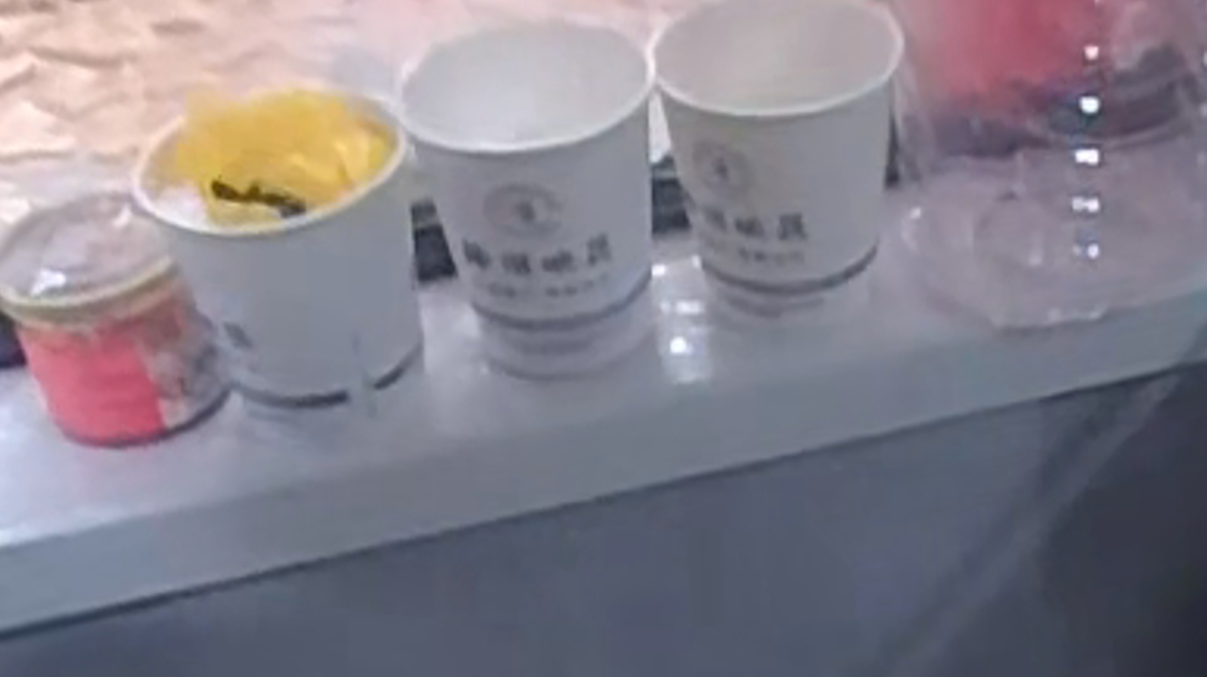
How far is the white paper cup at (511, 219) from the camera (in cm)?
52.0
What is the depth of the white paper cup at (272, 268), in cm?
49.9
